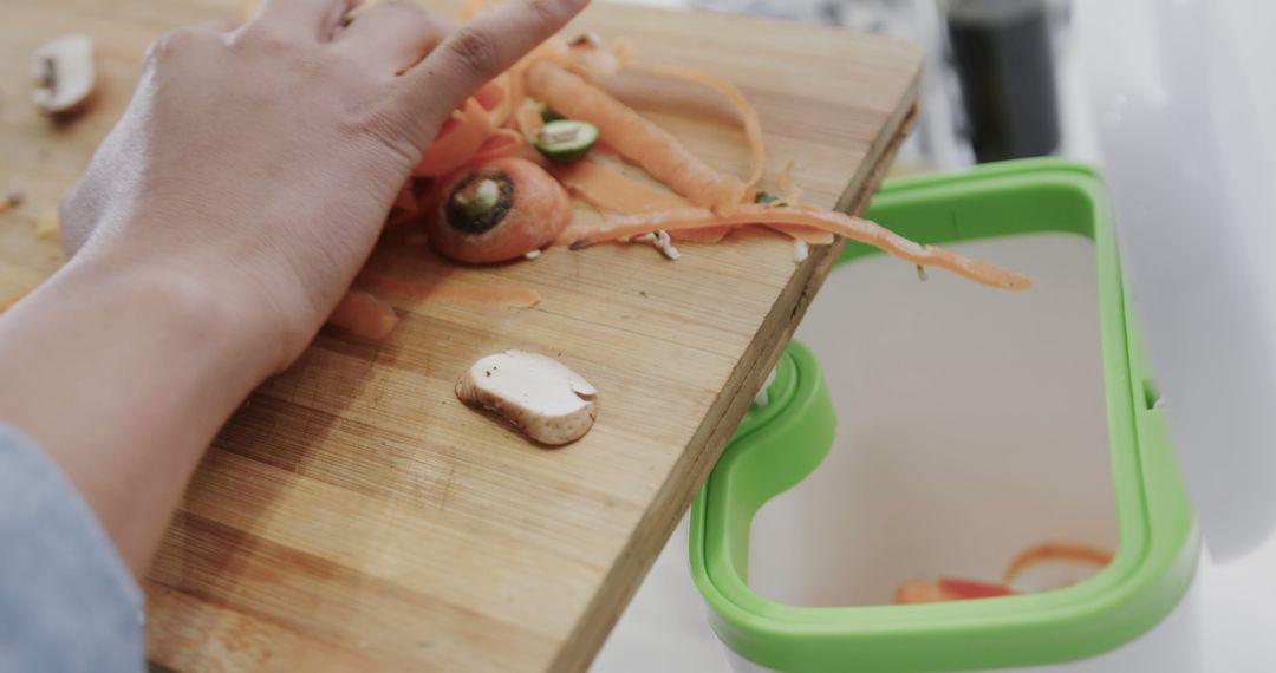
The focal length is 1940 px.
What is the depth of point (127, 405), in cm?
49.0
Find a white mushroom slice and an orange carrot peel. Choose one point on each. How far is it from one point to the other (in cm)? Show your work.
White mushroom slice: pixel (532, 396), depth ~ 51.9 cm
Orange carrot peel: pixel (808, 220), depth ~ 56.5 cm
Offset in the image plane ~ 9.2 cm
Depth offset = 56.5 - 51.9 = 4.6 cm
Straight-line distance = sqrt(offset in the image plane**2 + depth offset**2) = sqrt(9.2**2 + 4.6**2) = 10.3 cm
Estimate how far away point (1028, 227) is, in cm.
63.5
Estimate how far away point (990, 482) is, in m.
0.687
